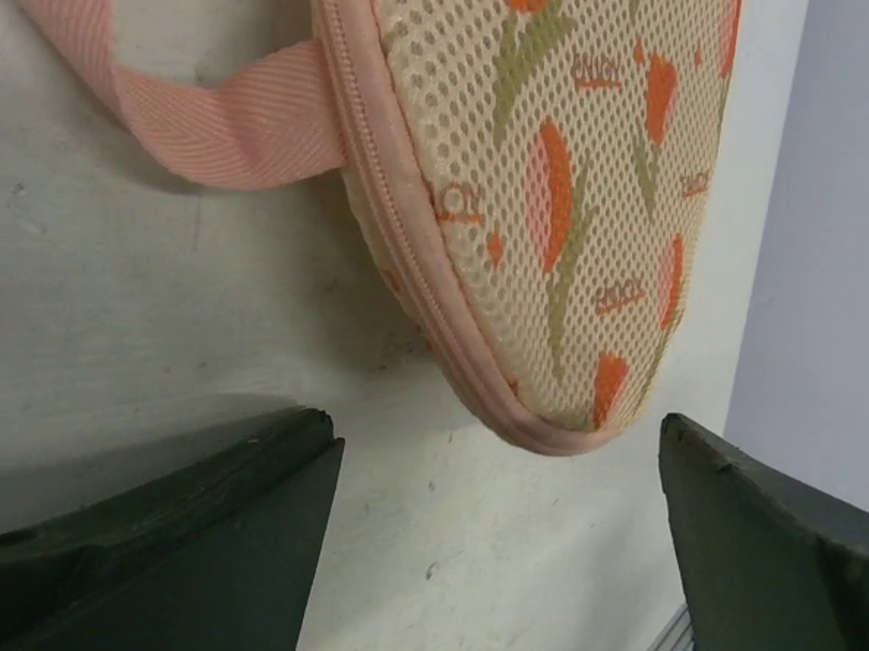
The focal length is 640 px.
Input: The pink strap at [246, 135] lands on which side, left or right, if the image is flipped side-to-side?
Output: right
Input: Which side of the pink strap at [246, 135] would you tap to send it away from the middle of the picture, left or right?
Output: right
